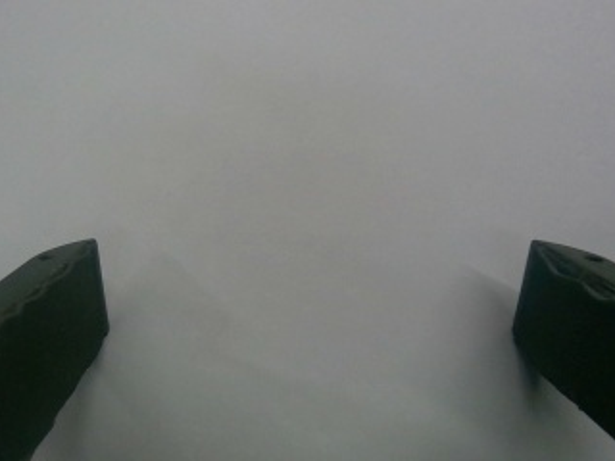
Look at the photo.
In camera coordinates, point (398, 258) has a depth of 4 inches.
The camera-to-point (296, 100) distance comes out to 5 inches.
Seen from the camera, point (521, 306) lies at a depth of 3 inches.
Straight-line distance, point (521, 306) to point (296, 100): 3 inches.
